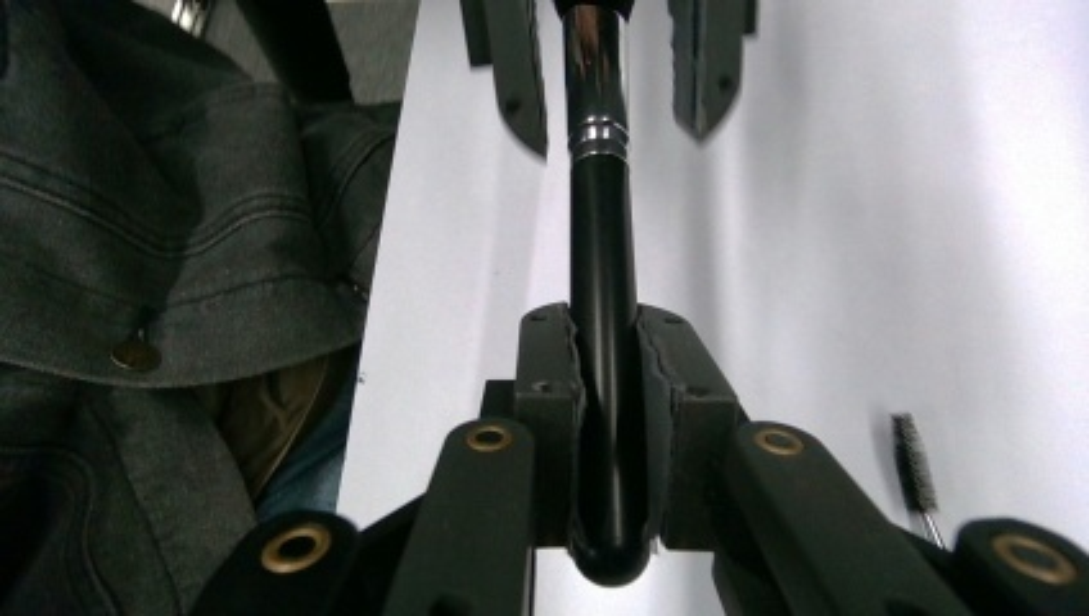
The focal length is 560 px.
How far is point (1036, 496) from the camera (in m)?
0.152
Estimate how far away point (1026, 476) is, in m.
0.154
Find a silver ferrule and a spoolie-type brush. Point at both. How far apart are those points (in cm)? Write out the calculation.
Silver ferrule: at (594, 42), depth ≈ 11.0 cm
Spoolie-type brush: at (913, 468), depth ≈ 15.6 cm
Offset across the image ≈ 13.5 cm
Depth offset = 15.6 - 11.0 = 4.6 cm
Straight-line distance = sqrt(offset across the image^2 + depth offset^2) = sqrt(13.5^2 + 4.6^2) = 14.3 cm
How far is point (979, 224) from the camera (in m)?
0.178
